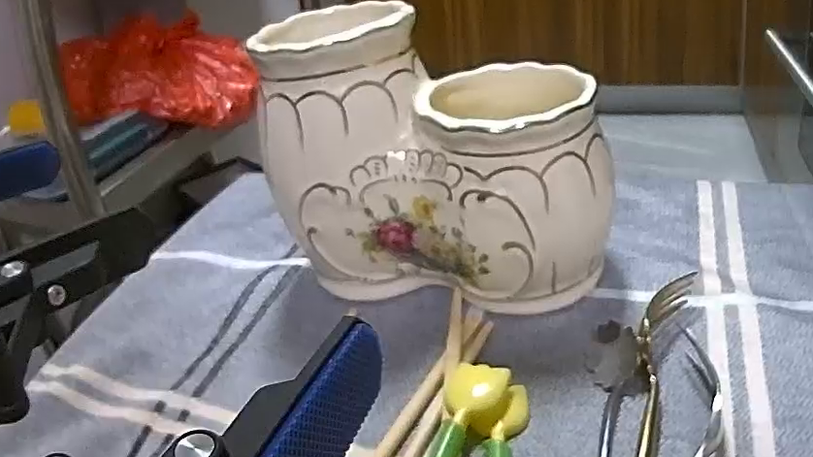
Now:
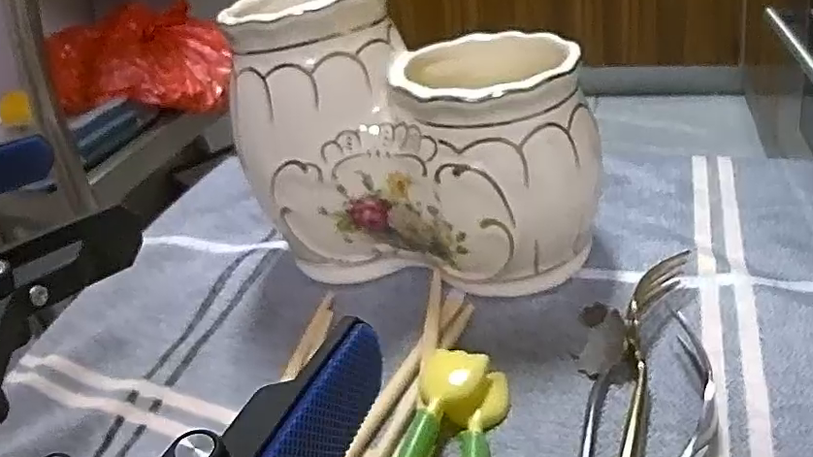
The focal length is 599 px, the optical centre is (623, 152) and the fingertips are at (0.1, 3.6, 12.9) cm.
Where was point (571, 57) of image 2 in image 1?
[589, 90]
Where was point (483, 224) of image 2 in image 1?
[505, 247]
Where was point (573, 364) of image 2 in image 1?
[589, 378]
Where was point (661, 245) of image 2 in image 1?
[669, 267]
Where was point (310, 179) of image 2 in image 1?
[339, 201]
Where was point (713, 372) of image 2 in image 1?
[720, 385]
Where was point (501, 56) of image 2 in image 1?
[520, 87]
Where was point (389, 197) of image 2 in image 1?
[414, 220]
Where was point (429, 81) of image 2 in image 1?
[453, 110]
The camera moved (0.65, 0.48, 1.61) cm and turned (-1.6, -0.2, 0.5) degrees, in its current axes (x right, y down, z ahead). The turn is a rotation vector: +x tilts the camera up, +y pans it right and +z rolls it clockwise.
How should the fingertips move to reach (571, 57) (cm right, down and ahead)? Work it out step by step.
In image 1: (589, 90)
Lens distortion: small
Corrected for the turn = (589, 90) rotated by (1.6, 0.2, -0.5) degrees = (590, 73)
Shift in x = 590 - 571 = 19 px
Pixels from centre = 590 - 623 = -33 px
Depth = (focal length × move right - pixels from centre × move ahead) / shift = (599 × 0.65 - (-33) × 1.61) / 19 = (389.35 - (-53.13)) / 19 = 442.48 / 19 = 23.3 cm
Right of the camera = (x - centre x) × depth / focal length = (571 - 623) × 23.3 / 599 = -2.0 cm
Down from the camera = (y - centre y) × depth / focal length = (57 - 152) × 23.3 / 599 = -3.7 cm
Offset = (right, down, depth) - fingertips = (-2.0, -3.7, 23.3) - (0.1, 3.6, 12.9) = (-2.1, -7.3, 10.4) cm
Is that point where the fingertips would close? no
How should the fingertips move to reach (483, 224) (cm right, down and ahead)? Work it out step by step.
In image 1: (505, 247)
Lens distortion: small
Corrected for the turn = (505, 247) rotated by (1.6, 0.2, -0.5) degrees = (508, 231)
Shift in x = 508 - 483 = 25 px
Pixels from centre = 508 - 623 = -115 px
Depth = (focal length × move right - pixels from centre × move ahead) / shift = (599 × 0.65 - (-115) × 1.61) / 25 = (389.35 - (-185.15)) / 25 = 574.5 / 25 = 23.0 cm
Right of the camera ≈ -5.5 cm
Down from the camera ≈ 2.9 cm
Offset = (right, down, depth) - fingertips = (-5.5, 2.9, 23.0) - (0.1, 3.6, 12.9) = (-5.6, -0.7, 10.1) cm
Is that point where the fingertips would close? no
